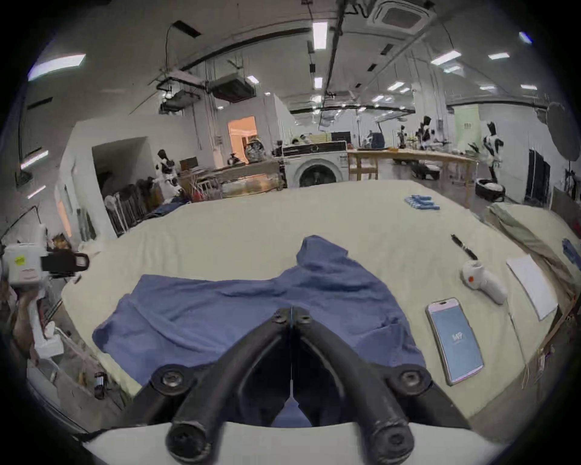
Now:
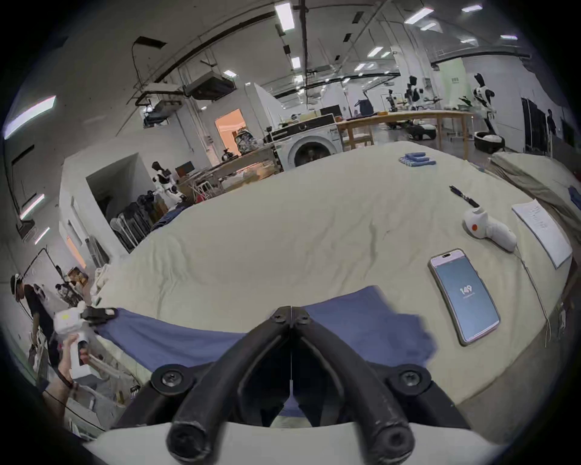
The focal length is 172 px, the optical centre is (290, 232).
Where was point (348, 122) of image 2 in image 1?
[358, 152]
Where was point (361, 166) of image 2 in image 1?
[367, 199]
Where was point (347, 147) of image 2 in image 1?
[352, 176]
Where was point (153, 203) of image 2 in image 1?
[150, 190]
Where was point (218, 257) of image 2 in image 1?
[213, 265]
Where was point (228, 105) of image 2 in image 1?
[244, 110]
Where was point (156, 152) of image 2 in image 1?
[165, 140]
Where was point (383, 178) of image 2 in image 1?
[388, 216]
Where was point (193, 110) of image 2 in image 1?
[209, 108]
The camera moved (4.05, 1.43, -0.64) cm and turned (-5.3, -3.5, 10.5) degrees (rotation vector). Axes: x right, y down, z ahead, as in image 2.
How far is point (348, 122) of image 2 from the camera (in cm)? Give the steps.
In image 1: (358, 152)
Lens distortion: too large to triangulate
Depth ≈ 130.1 cm
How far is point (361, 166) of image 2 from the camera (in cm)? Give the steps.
In image 1: (367, 199)
Lens distortion: too large to triangulate
Depth ≈ 69.7 cm
